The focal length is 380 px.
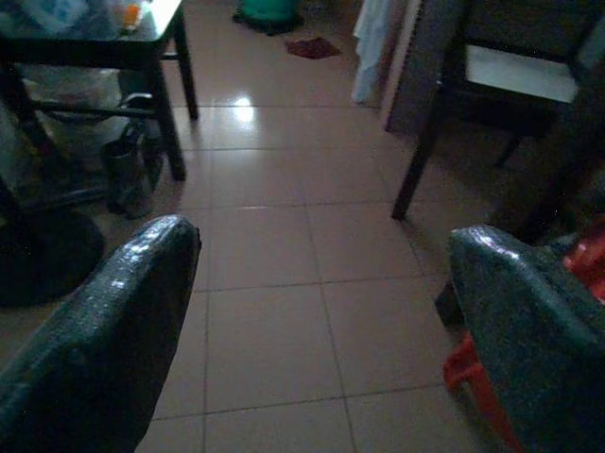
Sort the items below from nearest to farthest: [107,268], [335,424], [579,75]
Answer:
[107,268], [335,424], [579,75]

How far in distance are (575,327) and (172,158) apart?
1.14 metres

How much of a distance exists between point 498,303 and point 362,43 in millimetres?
1483

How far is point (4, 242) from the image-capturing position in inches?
36.06

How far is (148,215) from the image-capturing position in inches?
42.05

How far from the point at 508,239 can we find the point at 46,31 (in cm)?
103.9

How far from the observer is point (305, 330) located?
2.892 feet

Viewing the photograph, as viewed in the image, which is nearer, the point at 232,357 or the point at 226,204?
the point at 232,357

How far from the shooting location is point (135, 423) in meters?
0.07

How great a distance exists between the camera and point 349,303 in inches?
36.82

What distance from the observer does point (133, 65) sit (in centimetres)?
88.8

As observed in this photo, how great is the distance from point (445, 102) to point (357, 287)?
1.590ft

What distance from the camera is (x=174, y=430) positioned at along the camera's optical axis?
2.413ft

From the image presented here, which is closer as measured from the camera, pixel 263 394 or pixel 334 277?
pixel 263 394

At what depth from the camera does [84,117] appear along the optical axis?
1068mm

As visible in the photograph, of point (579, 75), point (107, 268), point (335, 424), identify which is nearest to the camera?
point (107, 268)

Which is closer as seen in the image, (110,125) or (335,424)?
(335,424)

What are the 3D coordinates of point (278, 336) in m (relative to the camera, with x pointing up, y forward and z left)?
(-0.259, 0.868, 0.054)

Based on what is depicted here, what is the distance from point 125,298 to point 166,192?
1138 millimetres

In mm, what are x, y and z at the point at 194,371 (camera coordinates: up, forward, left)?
(-316, 808, 229)

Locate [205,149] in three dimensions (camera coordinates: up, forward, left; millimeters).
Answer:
(245, 1279, 324)

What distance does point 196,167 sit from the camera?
3.996ft
